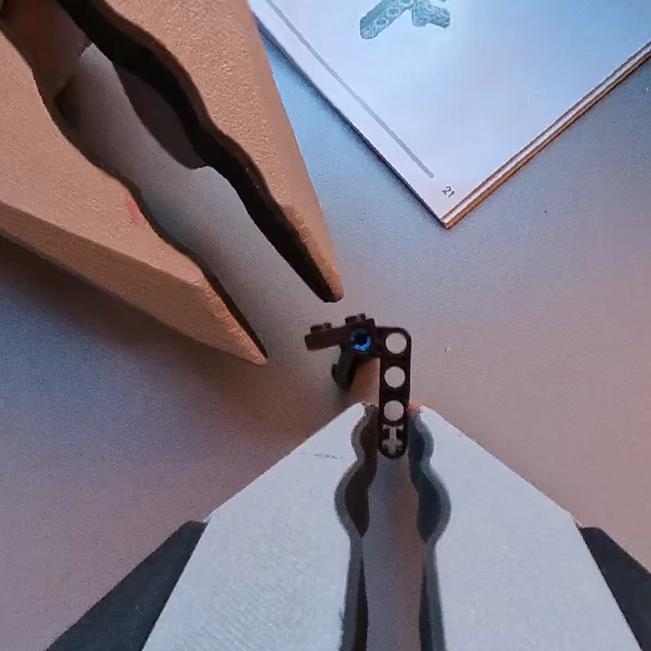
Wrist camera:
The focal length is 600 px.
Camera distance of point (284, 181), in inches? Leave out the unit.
5.6

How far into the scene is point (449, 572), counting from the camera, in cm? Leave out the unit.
7.9

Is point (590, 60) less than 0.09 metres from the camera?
nope

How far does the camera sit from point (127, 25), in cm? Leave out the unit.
13.7

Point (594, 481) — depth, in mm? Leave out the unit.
144

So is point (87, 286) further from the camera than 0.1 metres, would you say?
yep

